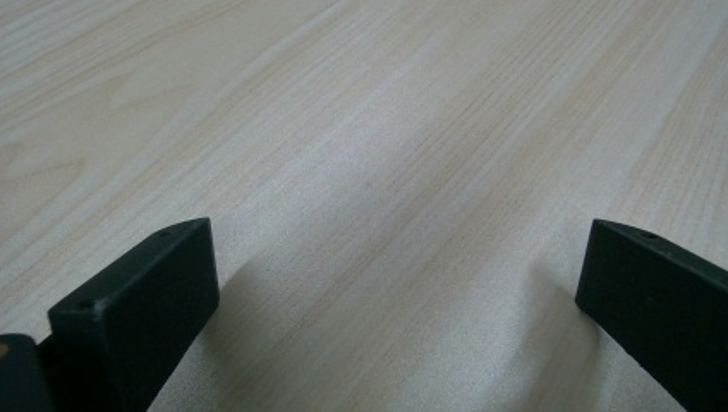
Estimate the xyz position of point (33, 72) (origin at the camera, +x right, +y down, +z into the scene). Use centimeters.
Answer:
(-11.8, -4.8, 13.3)

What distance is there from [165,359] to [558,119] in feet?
0.42

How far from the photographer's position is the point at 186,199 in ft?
0.36

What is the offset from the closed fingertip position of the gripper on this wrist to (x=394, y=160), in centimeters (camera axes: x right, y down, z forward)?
(0.0, -2.2, 0.3)

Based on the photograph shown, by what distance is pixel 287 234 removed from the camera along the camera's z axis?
4.15 inches

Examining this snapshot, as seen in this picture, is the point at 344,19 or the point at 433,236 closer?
the point at 433,236

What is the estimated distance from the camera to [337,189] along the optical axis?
4.41 inches

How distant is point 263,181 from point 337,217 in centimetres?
2.6

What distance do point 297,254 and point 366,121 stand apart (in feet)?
0.17

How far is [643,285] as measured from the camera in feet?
0.23

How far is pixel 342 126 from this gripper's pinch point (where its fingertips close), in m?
0.04

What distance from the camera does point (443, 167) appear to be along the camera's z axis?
0.12 meters

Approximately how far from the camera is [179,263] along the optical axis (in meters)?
0.07

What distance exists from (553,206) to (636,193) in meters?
0.03

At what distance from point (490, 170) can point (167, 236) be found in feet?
0.29

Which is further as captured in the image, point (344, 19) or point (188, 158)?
point (344, 19)

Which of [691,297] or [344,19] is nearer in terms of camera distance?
[691,297]

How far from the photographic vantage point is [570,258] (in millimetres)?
102

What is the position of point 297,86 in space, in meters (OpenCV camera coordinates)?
(-0.023, -0.042, 0.130)

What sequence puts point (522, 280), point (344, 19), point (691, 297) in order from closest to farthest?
point (691, 297)
point (522, 280)
point (344, 19)

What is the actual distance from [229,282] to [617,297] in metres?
0.09

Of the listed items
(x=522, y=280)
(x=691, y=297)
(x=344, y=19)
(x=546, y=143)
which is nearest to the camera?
(x=691, y=297)

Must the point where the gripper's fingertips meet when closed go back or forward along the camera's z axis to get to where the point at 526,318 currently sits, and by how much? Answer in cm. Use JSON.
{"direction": "back", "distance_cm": 1.8}

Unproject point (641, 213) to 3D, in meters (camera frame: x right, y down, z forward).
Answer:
(0.082, 0.002, 0.109)

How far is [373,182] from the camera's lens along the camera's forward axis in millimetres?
113

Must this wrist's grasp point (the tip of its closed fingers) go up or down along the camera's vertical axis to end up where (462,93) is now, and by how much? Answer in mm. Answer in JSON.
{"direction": "up", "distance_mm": 47}

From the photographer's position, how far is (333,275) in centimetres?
10.0
